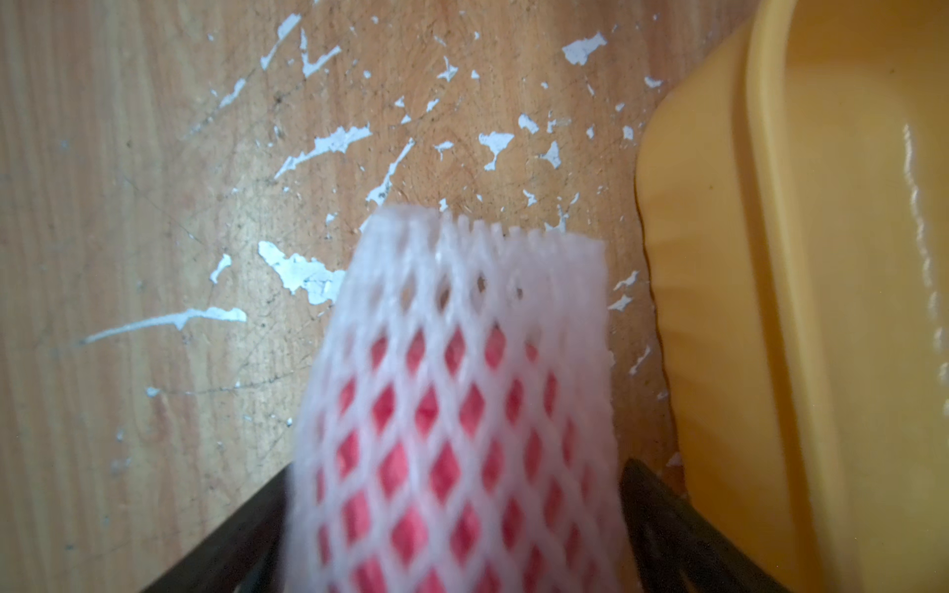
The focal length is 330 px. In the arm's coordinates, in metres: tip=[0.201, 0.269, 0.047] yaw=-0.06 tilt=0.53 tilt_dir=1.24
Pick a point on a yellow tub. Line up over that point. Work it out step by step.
Yellow tub: pixel (789, 396)
Spot straight below the gripper: (453, 434)
Offset right in the picture ~ 0.074 m
Offset up in the picture ~ 0.025 m
Picture right, in the arm's axes = (cos(yaw), sin(yaw)) = (cos(-0.06), sin(-0.06)) = (0.998, -0.060)
Picture up, in the arm's axes = (-sin(yaw), cos(yaw)) = (0.060, 0.998)
Move = offset right * picture right + offset up * picture up = 0.074 * (0.998, -0.060) + 0.025 * (0.060, 0.998) = (0.075, 0.021) m
Target = tip + move = (0.201, 0.269) + (0.075, 0.021) = (0.276, 0.290) m
Length of the move = sqrt(0.075**2 + 0.021**2) = 0.078 m
Lined up already (within 0.02 m)? 0.078 >= 0.02, so no
